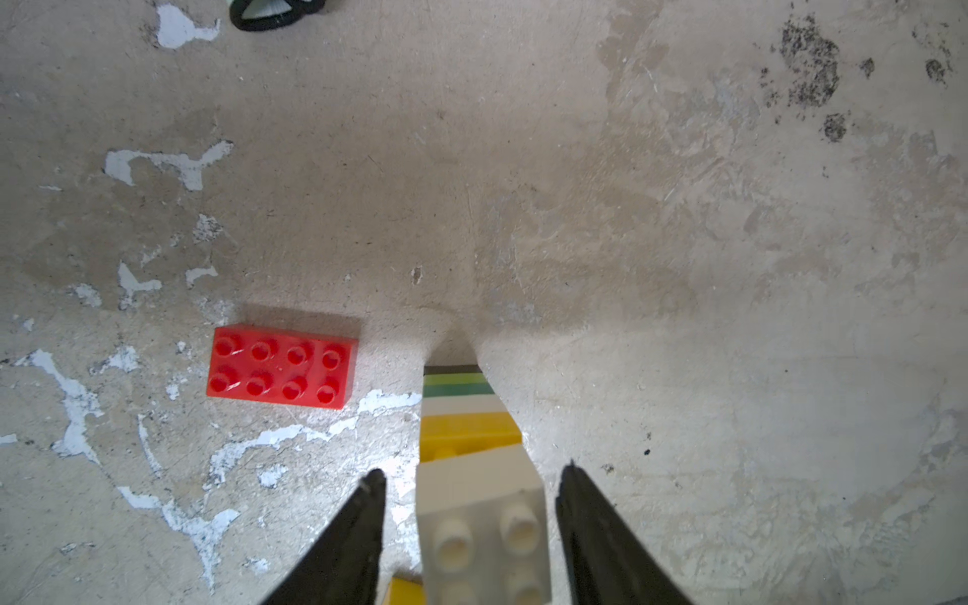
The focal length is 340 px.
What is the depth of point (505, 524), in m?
0.077
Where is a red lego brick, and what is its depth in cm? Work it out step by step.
Location: (283, 364)
Endpoints: (211, 359), (353, 376)
Span in the image = sqrt((353 - 211)^2 + (376 - 359)^2) = 143 px
Real span: about 6.6 cm
Depth = focal length * real span / span in the image = 340 * 6.6 / 143 = 15.7 cm
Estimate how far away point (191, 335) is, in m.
0.178
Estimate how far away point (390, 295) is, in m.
0.193
